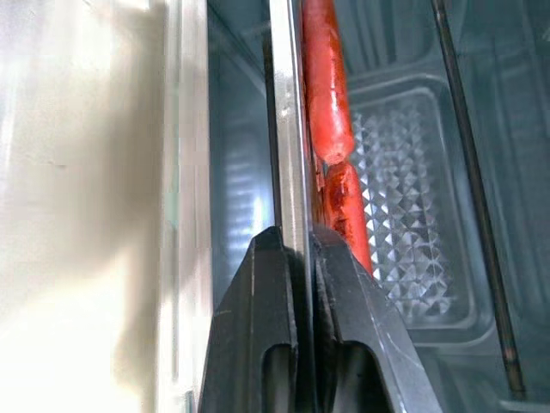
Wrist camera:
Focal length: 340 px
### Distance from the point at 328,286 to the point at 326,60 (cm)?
7.7 cm

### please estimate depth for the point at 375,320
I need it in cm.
6.1 cm

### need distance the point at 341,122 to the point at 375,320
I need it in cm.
6.6 cm

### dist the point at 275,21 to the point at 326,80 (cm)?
2.4 cm

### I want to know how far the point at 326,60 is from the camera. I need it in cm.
11.0 cm

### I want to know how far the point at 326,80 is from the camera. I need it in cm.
10.9 cm

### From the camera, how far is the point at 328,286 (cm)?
6.6 cm

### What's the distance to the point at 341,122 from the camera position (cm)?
10.8 cm

